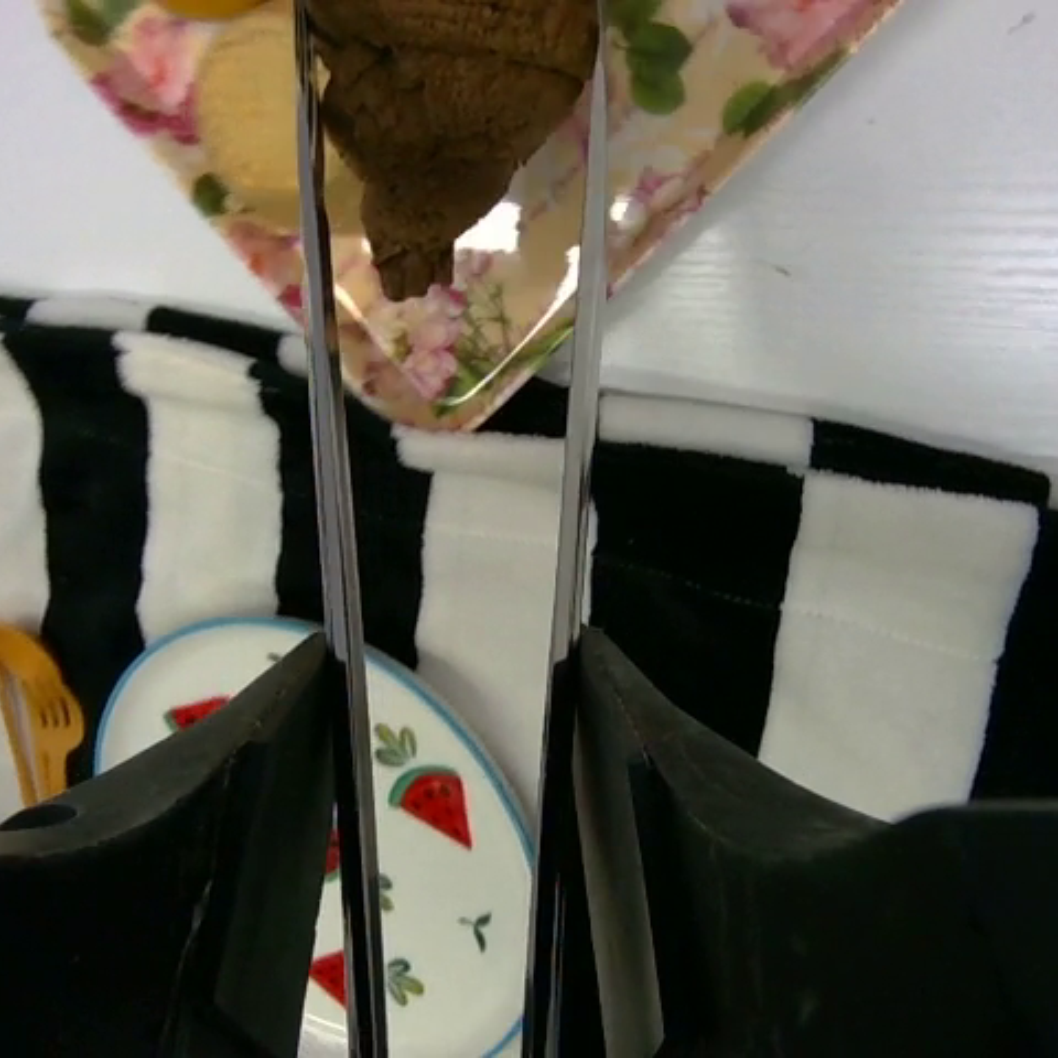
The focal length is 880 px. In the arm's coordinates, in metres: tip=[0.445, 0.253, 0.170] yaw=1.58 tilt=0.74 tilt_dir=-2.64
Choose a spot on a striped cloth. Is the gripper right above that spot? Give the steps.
Striped cloth: pixel (922, 627)
Spot straight below the gripper: (635, 512)
Error right in the picture ≈ 0.080 m
Error up in the picture ≈ -0.028 m
Picture right, in the arm's axes = (cos(yaw), sin(yaw)) = (cos(1.58), sin(1.58)) = (-0.009, 1.000)
Picture up, in the arm's axes = (-sin(yaw), cos(yaw)) = (-1.000, -0.009)
Move = error right * picture right + error up * picture up = 0.080 * (-0.009, 1.000) + (-0.028) * (-1.000, -0.009) = (0.027, 0.080) m
Goal = tip + move = (0.445, 0.253) + (0.027, 0.080) = (0.472, 0.333) m
Length of the move = sqrt(0.027^2 + 0.080^2) = 0.084 m
Lined up (within 0.02 m)? 0.084 >= 0.02, so no
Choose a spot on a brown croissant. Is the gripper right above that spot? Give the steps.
Brown croissant: pixel (448, 89)
Spot straight below the gripper: (635, 512)
Error right in the picture ≈ -0.018 m
Error up in the picture ≈ 0.098 m
Picture right, in the arm's axes = (cos(yaw), sin(yaw)) = (cos(1.58), sin(1.58)) = (-0.009, 1.000)
Picture up, in the arm's axes = (-sin(yaw), cos(yaw)) = (-1.000, -0.009)
Move = error right * picture right + error up * picture up = -0.018 * (-0.009, 1.000) + 0.098 * (-1.000, -0.009) = (-0.098, -0.019) m
Goal = tip + move = (0.445, 0.253) + (-0.098, -0.019) = (0.347, 0.234) m
Length of the move = sqrt((-0.098)^2 + (-0.019)^2) = 0.100 m
Lined up (within 0.02 m)? 0.100 >= 0.02, so no
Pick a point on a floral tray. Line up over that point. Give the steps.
Floral tray: pixel (708, 76)
Spot straight below the gripper: (635, 512)
Error right in the picture ≈ 0.017 m
Error up in the picture ≈ 0.116 m
Picture right, in the arm's axes = (cos(yaw), sin(yaw)) = (cos(1.58), sin(1.58)) = (-0.009, 1.000)
Picture up, in the arm's axes = (-sin(yaw), cos(yaw)) = (-1.000, -0.009)
Move = error right * picture right + error up * picture up = 0.017 * (-0.009, 1.000) + 0.116 * (-1.000, -0.009) = (-0.116, 0.016) m
Goal = tip + move = (0.445, 0.253) + (-0.116, 0.016) = (0.329, 0.269) m
Length of the move = sqrt((-0.116)^2 + 0.016^2) = 0.117 m
Already lined up (within 0.02 m)? 0.117 >= 0.02, so no
